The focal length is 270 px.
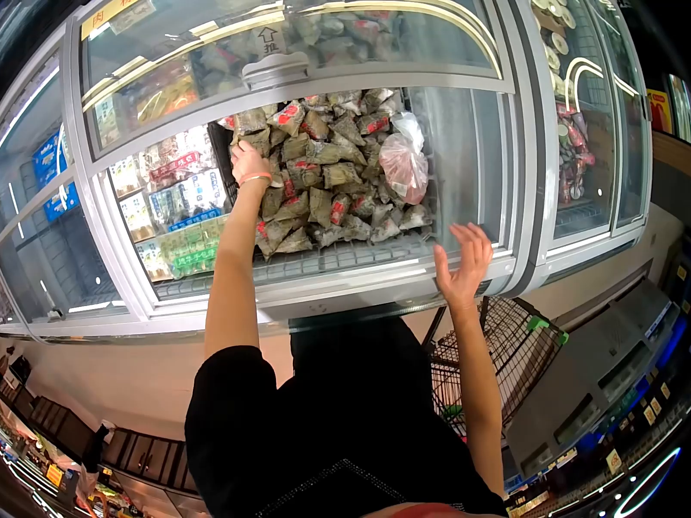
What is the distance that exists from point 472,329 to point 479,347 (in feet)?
0.10

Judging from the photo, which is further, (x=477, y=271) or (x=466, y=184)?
(x=466, y=184)

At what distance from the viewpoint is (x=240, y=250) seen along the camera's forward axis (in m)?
0.35

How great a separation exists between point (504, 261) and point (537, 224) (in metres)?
0.10

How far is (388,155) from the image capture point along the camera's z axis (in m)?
0.56

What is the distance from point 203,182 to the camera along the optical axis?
0.59 meters

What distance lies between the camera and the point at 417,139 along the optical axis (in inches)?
19.10

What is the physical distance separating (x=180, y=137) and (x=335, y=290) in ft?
1.81

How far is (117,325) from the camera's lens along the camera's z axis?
15.11 inches

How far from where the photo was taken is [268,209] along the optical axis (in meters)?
0.64

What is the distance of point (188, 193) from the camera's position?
1.949 feet

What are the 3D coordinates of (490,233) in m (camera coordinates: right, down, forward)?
(0.295, -0.051, 0.481)

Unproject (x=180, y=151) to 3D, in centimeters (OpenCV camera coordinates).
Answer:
(-41.1, -27.6, 53.8)

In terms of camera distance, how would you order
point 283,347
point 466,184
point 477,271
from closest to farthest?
point 477,271 → point 466,184 → point 283,347

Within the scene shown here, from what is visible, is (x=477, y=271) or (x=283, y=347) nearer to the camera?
(x=477, y=271)

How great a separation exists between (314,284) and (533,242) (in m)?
0.41

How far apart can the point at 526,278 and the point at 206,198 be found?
77.1 centimetres

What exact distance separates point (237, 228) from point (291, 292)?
5.08 inches

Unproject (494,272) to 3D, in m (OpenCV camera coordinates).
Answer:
(0.274, 0.024, 0.431)

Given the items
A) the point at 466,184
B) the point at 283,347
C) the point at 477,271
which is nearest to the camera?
the point at 477,271

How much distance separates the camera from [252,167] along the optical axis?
19.29 inches

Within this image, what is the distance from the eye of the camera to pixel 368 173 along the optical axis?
66.1 centimetres

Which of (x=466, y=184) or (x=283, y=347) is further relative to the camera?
(x=283, y=347)
